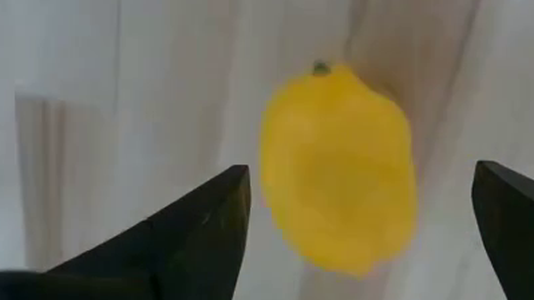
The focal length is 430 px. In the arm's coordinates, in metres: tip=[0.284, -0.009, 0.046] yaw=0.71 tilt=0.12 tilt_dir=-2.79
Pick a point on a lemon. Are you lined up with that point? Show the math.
Lemon: at (335, 166)
Where the gripper would land: (362, 152)
Offset right in the picture ≈ -0.008 m
Offset up in the picture ≈ -0.003 m
Picture right, in the arm's axes = (cos(yaw), sin(yaw)) = (cos(0.71), sin(0.71)) = (0.758, 0.652)
Picture up, in the arm's axes = (-sin(yaw), cos(yaw)) = (-0.652, 0.758)
Move = offset right × picture right + offset up × picture up = -0.008 × (0.758, 0.652) + (-0.003) × (-0.652, 0.758) = (-0.004, -0.007) m
Target = tip + move = (0.284, -0.009) + (-0.004, -0.007) = (0.280, -0.016) m
Distance to move = √((-0.004)² + (-0.007)²) = 0.008 m
Lined up (within 0.02 m)? 0.008 < 0.02, so yes
